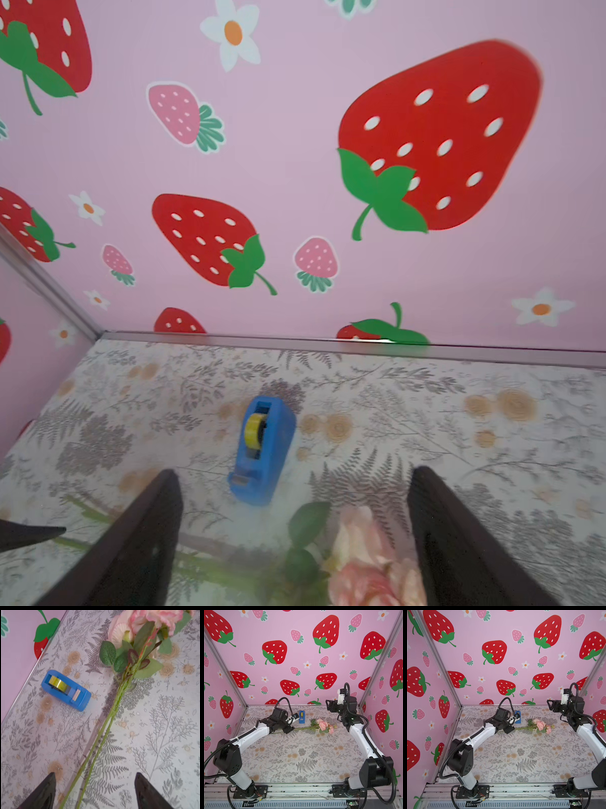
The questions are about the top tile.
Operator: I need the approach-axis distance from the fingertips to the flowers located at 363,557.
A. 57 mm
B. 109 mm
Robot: B
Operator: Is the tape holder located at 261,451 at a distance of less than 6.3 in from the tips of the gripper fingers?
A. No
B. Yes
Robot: A
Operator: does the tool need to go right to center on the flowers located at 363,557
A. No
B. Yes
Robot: B
